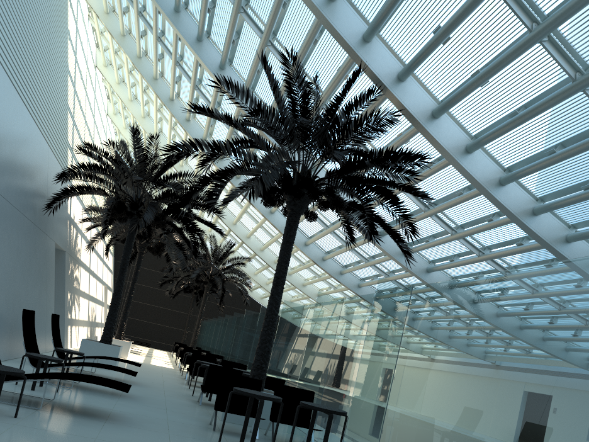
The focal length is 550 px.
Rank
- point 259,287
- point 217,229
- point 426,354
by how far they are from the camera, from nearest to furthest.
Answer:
point 426,354 < point 217,229 < point 259,287

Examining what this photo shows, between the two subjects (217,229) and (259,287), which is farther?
(259,287)

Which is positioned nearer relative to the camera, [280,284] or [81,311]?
[280,284]

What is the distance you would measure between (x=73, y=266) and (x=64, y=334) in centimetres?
304

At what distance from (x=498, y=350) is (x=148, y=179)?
11.4 meters

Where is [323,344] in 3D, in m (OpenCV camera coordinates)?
(0.53, 2.23, 9.84)

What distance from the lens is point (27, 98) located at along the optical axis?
45.0 feet

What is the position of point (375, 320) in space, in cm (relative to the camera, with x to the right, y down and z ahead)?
(108, 130, 718)

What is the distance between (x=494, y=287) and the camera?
18.2 feet

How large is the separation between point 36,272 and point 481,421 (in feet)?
40.6

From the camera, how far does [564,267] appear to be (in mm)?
4650

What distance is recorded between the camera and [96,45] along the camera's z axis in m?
28.6

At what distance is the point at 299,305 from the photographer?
41.9ft

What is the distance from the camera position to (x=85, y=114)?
2429cm

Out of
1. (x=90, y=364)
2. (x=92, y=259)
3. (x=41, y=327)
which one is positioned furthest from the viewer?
(x=92, y=259)

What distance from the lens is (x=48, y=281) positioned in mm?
15636

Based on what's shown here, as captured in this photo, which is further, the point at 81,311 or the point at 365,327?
the point at 81,311

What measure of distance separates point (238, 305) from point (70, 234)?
21684mm

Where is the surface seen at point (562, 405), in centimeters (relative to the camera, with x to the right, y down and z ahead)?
(210, 142, 409)

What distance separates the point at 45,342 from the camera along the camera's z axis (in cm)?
1496

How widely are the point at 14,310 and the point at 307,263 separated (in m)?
15.7

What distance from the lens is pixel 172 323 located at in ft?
128

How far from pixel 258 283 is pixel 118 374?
2103cm
